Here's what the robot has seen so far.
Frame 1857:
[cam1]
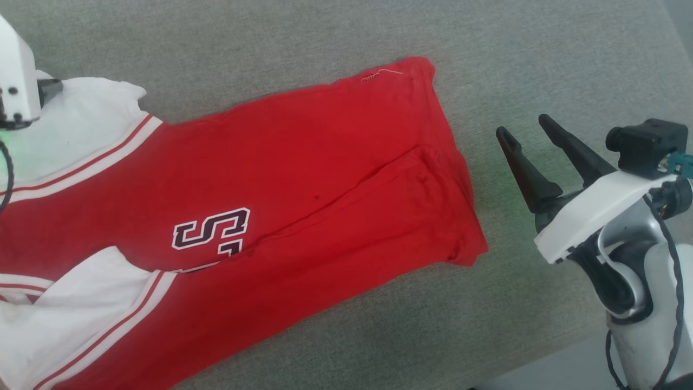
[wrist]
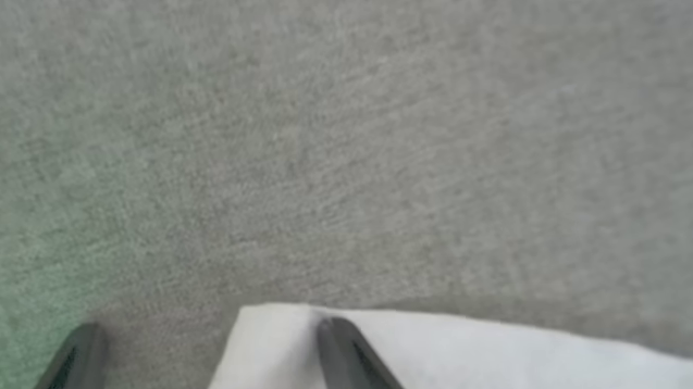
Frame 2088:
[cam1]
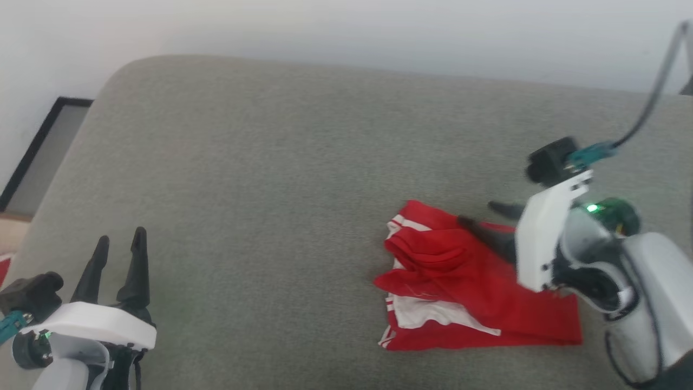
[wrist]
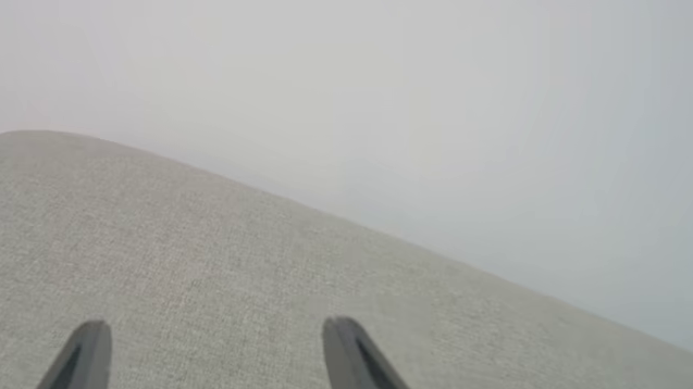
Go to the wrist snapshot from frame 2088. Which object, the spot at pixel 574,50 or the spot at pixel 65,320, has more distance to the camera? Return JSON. {"answer": "spot at pixel 574,50"}
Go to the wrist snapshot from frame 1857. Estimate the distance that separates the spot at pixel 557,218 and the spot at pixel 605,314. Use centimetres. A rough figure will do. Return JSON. {"answer_cm": 2}
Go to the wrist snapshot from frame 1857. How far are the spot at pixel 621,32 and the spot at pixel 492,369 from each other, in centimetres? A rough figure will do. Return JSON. {"answer_cm": 7}
